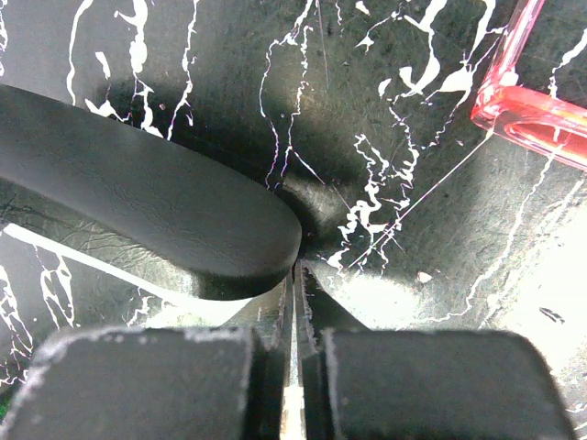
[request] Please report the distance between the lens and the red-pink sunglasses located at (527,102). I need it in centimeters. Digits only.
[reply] 8
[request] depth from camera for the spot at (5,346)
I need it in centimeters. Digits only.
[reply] 26
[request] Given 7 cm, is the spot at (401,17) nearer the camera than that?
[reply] No.
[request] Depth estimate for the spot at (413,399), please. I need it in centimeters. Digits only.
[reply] 3
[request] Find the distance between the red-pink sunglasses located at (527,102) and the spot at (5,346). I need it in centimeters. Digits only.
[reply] 35
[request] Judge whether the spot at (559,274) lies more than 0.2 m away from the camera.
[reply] No.
